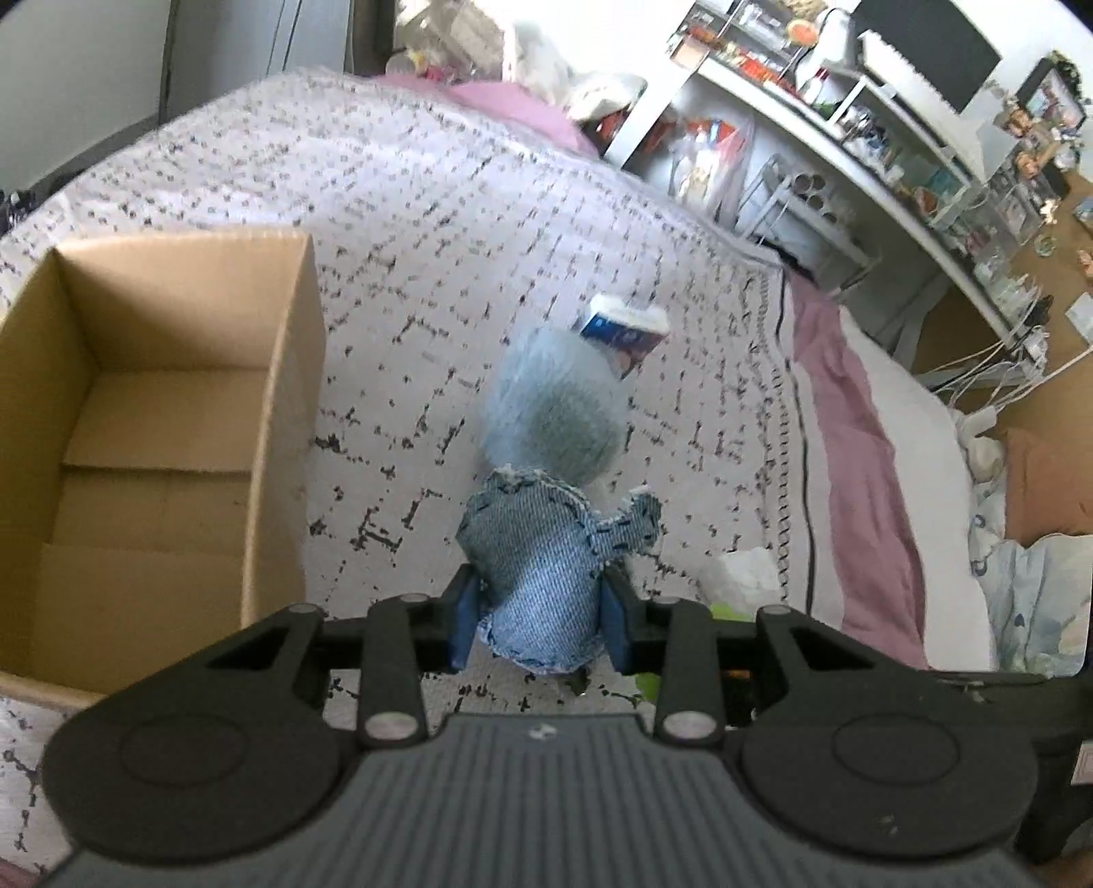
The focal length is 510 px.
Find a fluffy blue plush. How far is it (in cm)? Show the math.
Pixel: (555, 405)
Opposite edges: (492, 388), (625, 421)
Size in the image = sqrt((625 - 492)^2 + (421 - 388)^2) = 137 px
Physical size ≈ 6.5 cm
Depth = focal length * physical size / size in the image = 510 * 6.5 / 137 = 24.2 cm
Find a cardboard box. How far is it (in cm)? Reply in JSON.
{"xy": [161, 365], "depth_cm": 22.5}
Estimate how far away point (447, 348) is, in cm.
31.5
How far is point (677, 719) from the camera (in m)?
0.061
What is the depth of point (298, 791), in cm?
4.4
